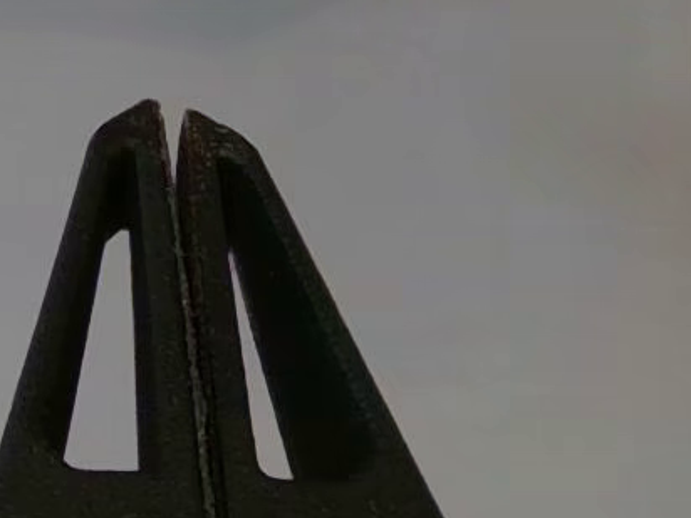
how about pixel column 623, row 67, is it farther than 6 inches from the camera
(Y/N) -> Y
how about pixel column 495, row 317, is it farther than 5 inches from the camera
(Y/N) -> Y
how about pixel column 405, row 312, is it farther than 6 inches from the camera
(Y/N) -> Y
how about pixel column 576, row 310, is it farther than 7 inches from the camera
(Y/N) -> Y
